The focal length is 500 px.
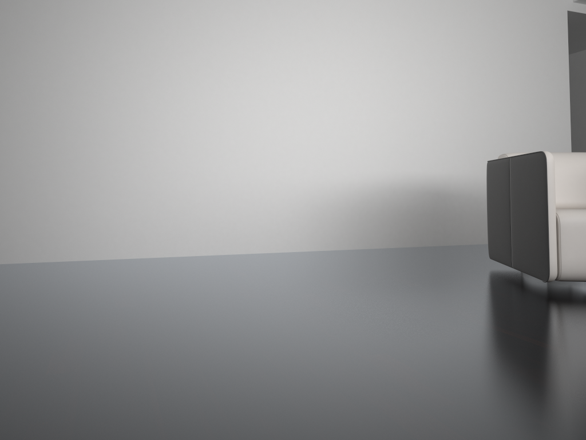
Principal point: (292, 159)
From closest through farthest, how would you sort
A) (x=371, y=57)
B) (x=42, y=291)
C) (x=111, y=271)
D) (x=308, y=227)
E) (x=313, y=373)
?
(x=313, y=373), (x=42, y=291), (x=111, y=271), (x=308, y=227), (x=371, y=57)

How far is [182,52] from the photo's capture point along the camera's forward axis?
3.63m

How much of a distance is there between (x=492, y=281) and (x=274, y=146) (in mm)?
1845

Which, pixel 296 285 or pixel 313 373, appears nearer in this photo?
pixel 313 373

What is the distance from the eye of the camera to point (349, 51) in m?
4.12

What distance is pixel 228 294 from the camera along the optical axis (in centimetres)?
228

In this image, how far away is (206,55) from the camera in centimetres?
370

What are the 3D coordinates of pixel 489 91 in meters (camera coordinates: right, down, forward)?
(1.79, -0.62, 4.60)

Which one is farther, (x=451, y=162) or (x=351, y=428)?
(x=451, y=162)

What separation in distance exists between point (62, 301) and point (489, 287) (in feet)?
6.41

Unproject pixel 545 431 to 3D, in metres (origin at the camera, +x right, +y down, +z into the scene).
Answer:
(0.49, 0.53, 0.99)

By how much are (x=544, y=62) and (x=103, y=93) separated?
158 inches

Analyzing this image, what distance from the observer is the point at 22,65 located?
3.26m

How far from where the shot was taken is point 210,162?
12.0 feet

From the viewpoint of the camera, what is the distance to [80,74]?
3386mm

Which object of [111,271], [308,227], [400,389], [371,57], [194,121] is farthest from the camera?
[371,57]

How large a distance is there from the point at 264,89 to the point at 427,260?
171cm

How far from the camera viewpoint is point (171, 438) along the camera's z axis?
3.11 ft

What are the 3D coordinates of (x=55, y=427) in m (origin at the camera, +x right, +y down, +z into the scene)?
(-0.47, 0.53, 0.99)

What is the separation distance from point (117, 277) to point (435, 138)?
2856mm

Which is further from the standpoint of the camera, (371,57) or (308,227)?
(371,57)

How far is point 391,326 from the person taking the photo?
5.73ft

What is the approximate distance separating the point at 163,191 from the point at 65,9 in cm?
138
